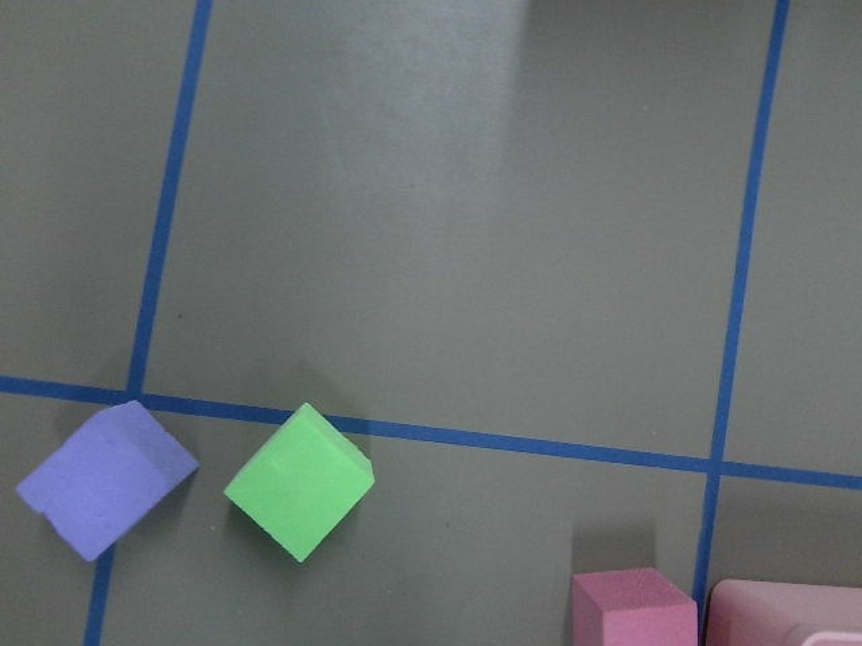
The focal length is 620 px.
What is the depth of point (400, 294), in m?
0.419
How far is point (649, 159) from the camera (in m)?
0.442
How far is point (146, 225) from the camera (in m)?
0.399
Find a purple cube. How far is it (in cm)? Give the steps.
Position in the image: (121, 463)
Edges: (70, 436), (142, 514)
Size in pixels = √((142 - 70)² + (514 - 436)²) = 106 px
True size ≈ 5.8 cm
Distance = focal length × true size / size in pixels = 620 × 5.8 / 106 = 33.9 cm
